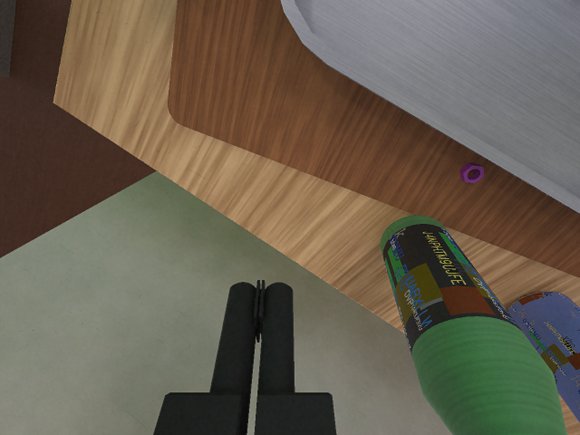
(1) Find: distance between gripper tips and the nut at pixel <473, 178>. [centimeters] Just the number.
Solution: 18
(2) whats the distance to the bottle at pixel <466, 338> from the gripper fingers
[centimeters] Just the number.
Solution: 10
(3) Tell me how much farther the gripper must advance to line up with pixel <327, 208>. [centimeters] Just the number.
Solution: 11
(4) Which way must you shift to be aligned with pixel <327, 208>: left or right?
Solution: right
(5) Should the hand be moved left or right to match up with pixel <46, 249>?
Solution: left
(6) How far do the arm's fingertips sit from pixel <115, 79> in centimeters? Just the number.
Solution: 20
